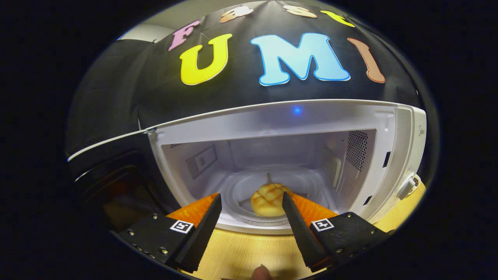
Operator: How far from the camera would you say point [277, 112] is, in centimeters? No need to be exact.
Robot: Around 9 centimeters.
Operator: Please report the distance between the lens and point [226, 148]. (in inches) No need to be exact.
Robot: Around 13 inches.
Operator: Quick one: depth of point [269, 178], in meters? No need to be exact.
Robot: Around 0.30 meters.
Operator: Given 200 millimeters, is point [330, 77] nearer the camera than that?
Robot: No.
